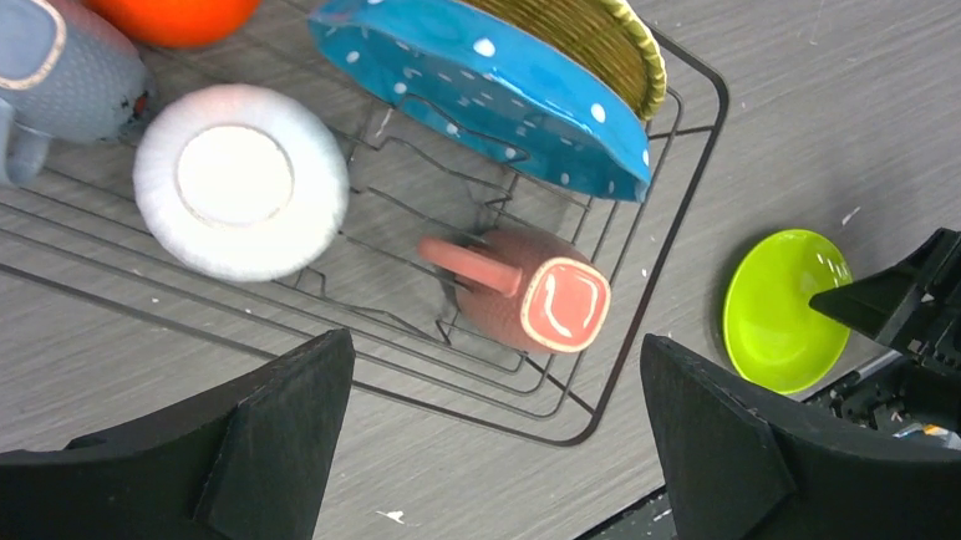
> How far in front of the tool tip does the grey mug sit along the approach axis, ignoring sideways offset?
about 0.135 m
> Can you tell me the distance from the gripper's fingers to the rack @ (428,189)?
about 0.261 m
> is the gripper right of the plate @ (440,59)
yes
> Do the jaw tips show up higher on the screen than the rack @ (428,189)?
no
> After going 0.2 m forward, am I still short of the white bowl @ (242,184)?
no
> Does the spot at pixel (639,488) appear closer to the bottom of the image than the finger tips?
yes
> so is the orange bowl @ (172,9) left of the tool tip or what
yes
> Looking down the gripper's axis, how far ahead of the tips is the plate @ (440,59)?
about 0.110 m
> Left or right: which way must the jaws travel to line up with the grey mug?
left
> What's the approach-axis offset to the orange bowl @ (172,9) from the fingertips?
about 0.207 m
